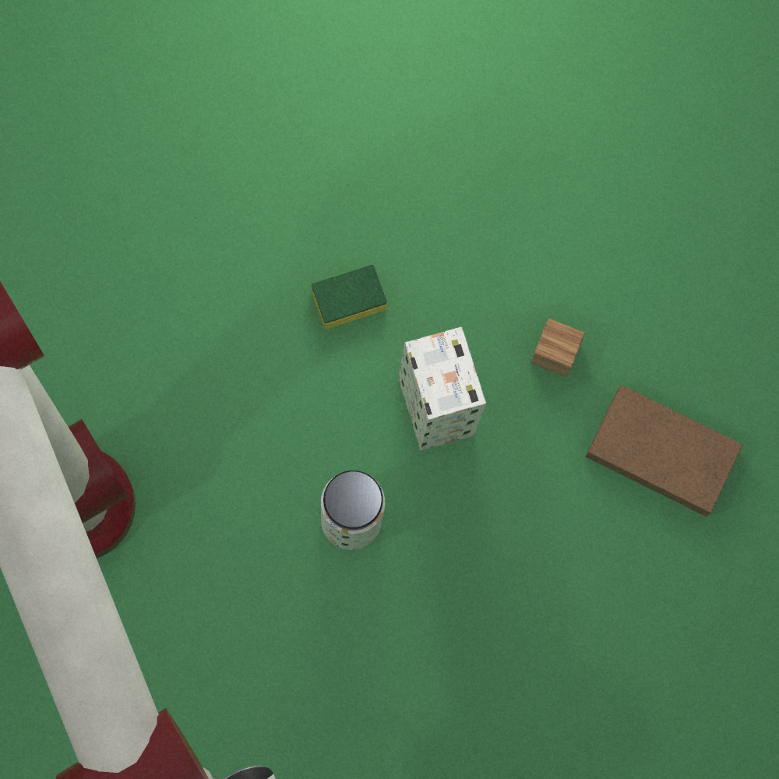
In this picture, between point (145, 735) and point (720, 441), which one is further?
point (720, 441)

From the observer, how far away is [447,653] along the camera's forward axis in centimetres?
220.1

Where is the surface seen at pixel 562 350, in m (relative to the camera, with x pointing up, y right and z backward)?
(0.049, 0.221, -2.249)

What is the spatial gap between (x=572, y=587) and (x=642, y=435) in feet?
0.70

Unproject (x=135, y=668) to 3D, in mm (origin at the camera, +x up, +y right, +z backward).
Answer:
(-259, -236, -1634)

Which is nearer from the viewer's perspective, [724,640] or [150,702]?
[150,702]

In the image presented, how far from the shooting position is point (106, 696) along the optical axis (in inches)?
63.22

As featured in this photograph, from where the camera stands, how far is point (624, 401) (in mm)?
2257

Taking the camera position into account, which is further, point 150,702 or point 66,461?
point 66,461

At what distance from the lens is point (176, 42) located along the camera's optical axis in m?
2.39

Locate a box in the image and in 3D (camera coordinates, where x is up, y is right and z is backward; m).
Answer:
(664,450), at (-0.078, 0.350, -2.244)

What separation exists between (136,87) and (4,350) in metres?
0.86

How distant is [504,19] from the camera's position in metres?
2.41

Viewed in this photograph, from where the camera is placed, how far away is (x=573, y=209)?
2.35m

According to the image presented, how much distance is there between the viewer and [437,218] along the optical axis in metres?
2.34

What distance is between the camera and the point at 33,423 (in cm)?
161.4

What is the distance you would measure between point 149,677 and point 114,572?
0.455ft

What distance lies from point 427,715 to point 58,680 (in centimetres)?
68.4

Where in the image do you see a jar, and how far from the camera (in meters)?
[352, 509], 2.089 meters
